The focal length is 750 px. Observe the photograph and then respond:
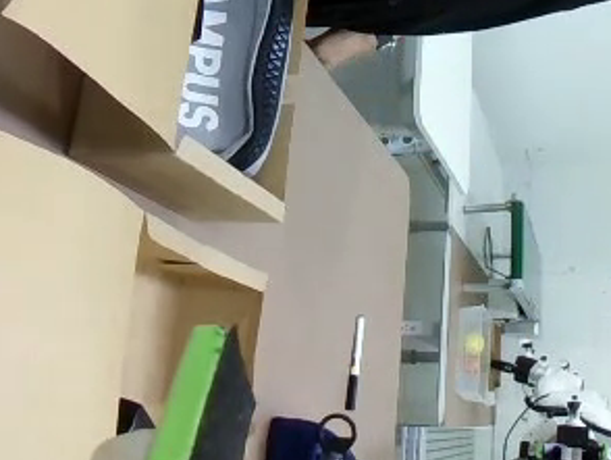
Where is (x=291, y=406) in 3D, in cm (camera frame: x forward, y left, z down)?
(84.5, 1.9, 20.1)

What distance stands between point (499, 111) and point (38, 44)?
338.1 cm

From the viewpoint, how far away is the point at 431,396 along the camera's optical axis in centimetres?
225.5

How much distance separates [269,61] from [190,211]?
138mm

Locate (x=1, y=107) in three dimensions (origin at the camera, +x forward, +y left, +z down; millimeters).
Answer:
(436, 189, -70)

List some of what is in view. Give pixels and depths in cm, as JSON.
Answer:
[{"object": "grey pencil case", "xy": [235, 44], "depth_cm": 57.6}]

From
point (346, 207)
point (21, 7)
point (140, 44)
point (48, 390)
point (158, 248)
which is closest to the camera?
point (21, 7)

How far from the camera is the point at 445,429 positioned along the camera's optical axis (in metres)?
2.366

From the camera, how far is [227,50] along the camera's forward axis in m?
0.574

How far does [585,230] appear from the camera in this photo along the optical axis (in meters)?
3.653

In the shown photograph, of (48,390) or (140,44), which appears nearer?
(48,390)

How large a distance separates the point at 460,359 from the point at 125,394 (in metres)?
1.844

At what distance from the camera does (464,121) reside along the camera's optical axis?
1.832 meters

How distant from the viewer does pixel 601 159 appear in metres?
3.708

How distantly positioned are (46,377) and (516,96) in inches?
134.87

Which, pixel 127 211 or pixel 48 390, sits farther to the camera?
pixel 127 211

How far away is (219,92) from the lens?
0.573 meters

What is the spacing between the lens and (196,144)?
0.471 meters
